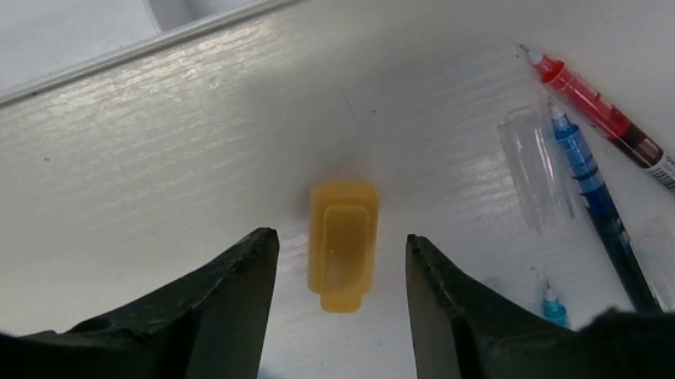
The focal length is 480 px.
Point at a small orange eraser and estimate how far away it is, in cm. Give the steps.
Location: (343, 258)
Edge pixels: (339, 313), (345, 180)
Apparent size = √((345 - 339)² + (313 - 180)²) = 133 px
True size ≈ 4.7 cm
Distance = focal length · true size / apparent size = 480 · 4.7 / 133 = 17.0 cm
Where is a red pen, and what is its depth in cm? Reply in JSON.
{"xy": [635, 150], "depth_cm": 16.5}
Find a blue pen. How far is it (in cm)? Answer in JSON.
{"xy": [592, 199], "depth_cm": 17.1}
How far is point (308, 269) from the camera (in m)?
0.18
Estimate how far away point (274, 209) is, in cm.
16.9
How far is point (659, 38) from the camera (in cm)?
15.9
